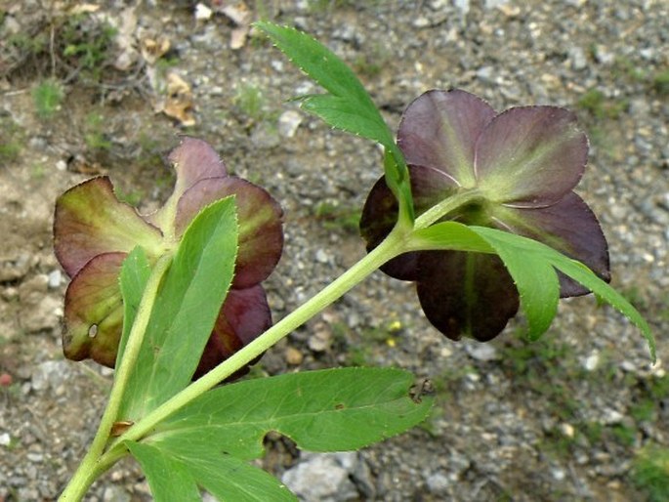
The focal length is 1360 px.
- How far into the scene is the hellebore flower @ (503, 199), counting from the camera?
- Approximately 32.9 cm
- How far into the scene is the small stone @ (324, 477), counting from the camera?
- Approximately 56.0 cm
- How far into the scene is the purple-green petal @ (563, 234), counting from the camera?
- Approximately 33.0 cm
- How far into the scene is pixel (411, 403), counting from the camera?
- Approximately 32.8 cm
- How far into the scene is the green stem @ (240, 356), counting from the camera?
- Approximately 30.3 cm
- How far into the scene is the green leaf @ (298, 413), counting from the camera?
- Approximately 32.5 cm
